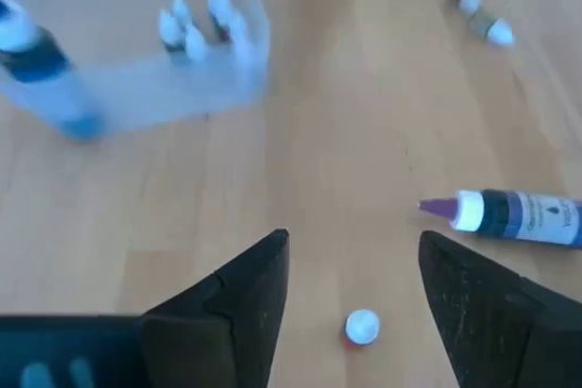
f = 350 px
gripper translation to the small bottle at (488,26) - 0.158 metres to the right, 0.090 metres up, 0.290 metres forward.
